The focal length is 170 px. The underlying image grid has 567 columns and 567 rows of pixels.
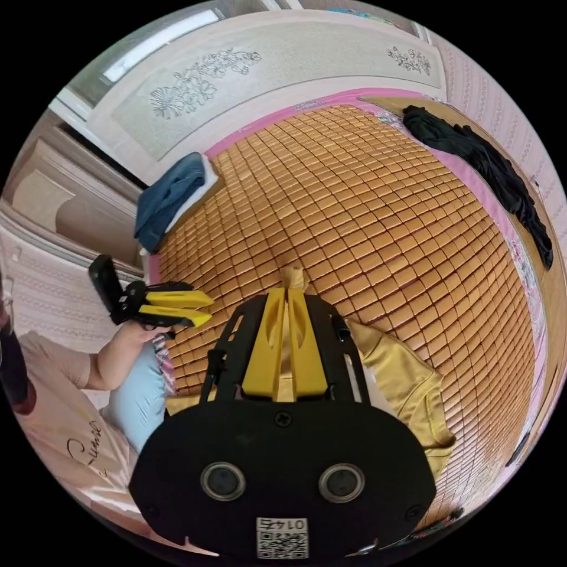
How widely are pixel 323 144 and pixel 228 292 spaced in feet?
1.309

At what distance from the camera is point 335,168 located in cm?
27.5

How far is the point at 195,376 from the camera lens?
257 mm

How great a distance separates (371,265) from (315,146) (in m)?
0.322

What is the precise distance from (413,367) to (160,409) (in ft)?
1.827

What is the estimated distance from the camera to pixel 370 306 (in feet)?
0.672

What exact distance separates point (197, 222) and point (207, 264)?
13.4cm

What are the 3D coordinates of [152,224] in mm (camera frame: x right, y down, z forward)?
(-337, -168, 329)

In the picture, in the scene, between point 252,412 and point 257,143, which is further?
point 257,143

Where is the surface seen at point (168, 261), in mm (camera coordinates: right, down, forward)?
(-285, -70, 351)

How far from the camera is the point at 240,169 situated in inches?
13.93

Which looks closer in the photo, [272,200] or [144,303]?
[144,303]

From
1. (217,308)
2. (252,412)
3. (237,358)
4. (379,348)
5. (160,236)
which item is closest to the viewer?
(252,412)

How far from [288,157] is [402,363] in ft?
1.488

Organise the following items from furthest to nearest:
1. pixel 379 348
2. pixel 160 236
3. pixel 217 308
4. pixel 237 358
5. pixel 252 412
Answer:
pixel 160 236 > pixel 217 308 > pixel 379 348 > pixel 237 358 > pixel 252 412

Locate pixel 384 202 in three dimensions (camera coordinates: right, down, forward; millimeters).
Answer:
(174, -152, 233)

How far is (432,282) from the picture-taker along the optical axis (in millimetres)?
183

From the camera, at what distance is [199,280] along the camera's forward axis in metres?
0.300

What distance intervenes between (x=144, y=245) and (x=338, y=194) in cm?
48.2

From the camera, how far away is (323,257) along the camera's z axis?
0.784 ft

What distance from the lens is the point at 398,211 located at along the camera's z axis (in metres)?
0.220

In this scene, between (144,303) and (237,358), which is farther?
(144,303)

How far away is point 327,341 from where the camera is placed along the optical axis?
77 mm
